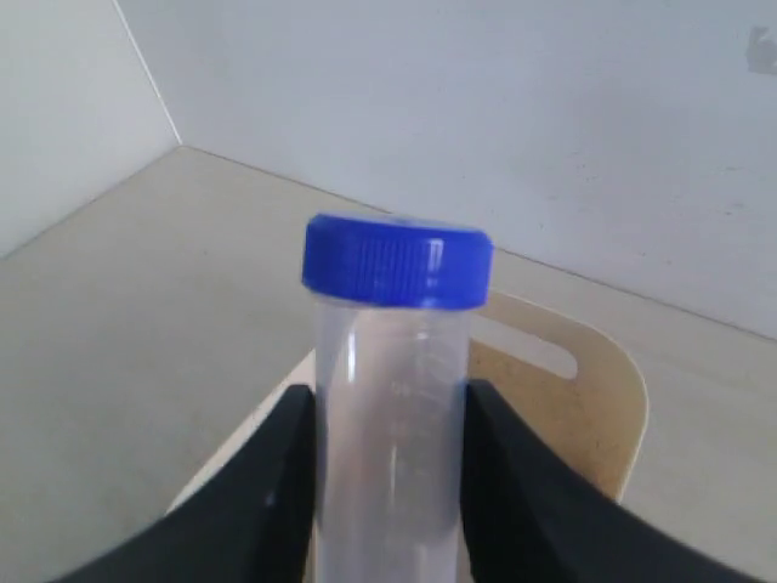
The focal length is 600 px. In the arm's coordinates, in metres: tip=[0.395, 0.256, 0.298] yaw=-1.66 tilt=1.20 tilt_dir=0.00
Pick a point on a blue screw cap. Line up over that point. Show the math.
Blue screw cap: pixel (396, 262)
Going straight down, the gripper lands at: (384, 426)
Gap right in the image: about 0.010 m
Gap up in the image: about 0.003 m
Image right, in the arm's axes = (cos(yaw), sin(yaw)) = (cos(-1.66), sin(-1.66)) = (-0.089, -0.996)
Image up, in the arm's axes = (-sin(yaw), cos(yaw)) = (0.996, -0.089)
Move = gap right * image right + gap up * image up = 0.010 * (-0.089, -0.996) + 0.003 * (0.996, -0.089) = (0.002, -0.010) m
Goal = tip + move = (0.395, 0.256) + (0.002, -0.010) = (0.397, 0.246) m
Length of the move = sqrt(0.002^2 + (-0.010)^2) = 0.010 m
Lined up to begin with (within 0.02 m)? 0.010 < 0.02, so yes
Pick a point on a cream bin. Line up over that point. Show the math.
Cream bin: pixel (572, 413)
Going straight down, the gripper lands at: (384, 426)
Gap right in the image: about 0.075 m
Gap up in the image: about 0.157 m
Image right, in the arm's axes = (cos(yaw), sin(yaw)) = (cos(-1.66), sin(-1.66)) = (-0.089, -0.996)
Image up, in the arm's axes = (-sin(yaw), cos(yaw)) = (0.996, -0.089)
Move = gap right * image right + gap up * image up = 0.075 * (-0.089, -0.996) + 0.157 * (0.996, -0.089) = (0.150, -0.089) m
Goal = tip + move = (0.395, 0.256) + (0.150, -0.089) = (0.545, 0.167) m
Length of the move = sqrt(0.150^2 + (-0.089)^2) = 0.174 m
Lined up to begin with (within 0.02 m)? 0.174 >= 0.02, so no
